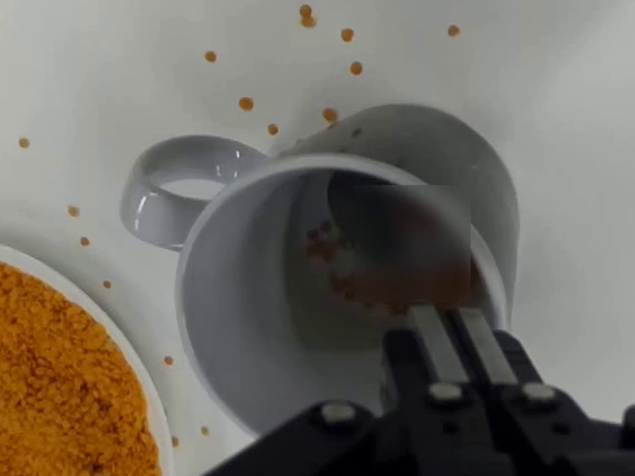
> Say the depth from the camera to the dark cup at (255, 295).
24.5 cm.
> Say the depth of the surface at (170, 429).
34.4 cm.
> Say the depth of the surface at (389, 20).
26.4 cm.
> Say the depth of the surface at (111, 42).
29.7 cm.
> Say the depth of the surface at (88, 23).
29.7 cm.
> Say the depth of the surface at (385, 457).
11.8 cm.
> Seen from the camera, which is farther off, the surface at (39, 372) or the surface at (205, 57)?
The surface at (39, 372).
